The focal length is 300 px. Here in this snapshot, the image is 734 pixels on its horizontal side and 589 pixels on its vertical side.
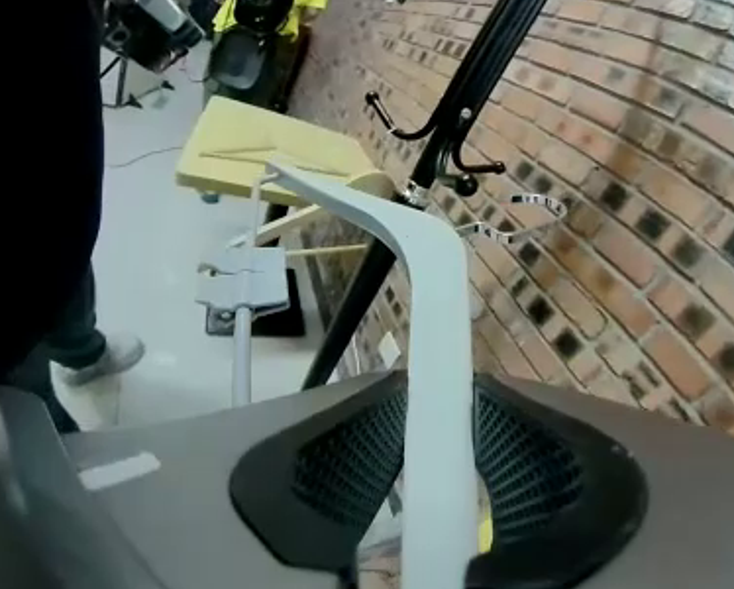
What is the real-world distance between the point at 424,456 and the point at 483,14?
0.97 m

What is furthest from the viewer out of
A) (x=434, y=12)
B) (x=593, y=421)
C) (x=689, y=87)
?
(x=434, y=12)

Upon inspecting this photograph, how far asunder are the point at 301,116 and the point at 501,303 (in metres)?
2.41

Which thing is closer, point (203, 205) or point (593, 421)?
point (593, 421)

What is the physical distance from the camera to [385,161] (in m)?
0.99

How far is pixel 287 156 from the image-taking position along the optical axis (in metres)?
0.82

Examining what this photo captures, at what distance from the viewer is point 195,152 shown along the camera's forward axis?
0.64 meters

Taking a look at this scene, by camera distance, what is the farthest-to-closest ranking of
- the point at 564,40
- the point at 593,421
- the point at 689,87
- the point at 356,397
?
the point at 564,40
the point at 689,87
the point at 356,397
the point at 593,421

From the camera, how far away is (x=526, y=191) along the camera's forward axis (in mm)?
496

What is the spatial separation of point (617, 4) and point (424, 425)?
2.384 feet

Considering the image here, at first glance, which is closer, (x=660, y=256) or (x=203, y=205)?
(x=660, y=256)

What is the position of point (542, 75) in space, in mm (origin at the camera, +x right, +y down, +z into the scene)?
(347, -446, 425)

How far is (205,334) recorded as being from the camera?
1.19m

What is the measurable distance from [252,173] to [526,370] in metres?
0.75

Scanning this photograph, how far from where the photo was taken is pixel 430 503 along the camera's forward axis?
9.7 centimetres

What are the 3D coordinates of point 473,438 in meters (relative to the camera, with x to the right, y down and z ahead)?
(0.038, 0.057, 0.106)

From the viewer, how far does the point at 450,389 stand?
0.11 meters

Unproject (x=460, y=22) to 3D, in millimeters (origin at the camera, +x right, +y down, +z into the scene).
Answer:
(241, -817, 626)

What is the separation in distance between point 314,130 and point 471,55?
97.9 cm

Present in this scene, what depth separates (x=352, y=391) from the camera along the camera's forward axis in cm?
10.1

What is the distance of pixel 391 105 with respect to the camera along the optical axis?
3.174 feet

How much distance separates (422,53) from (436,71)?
152mm

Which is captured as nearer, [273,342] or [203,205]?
[273,342]
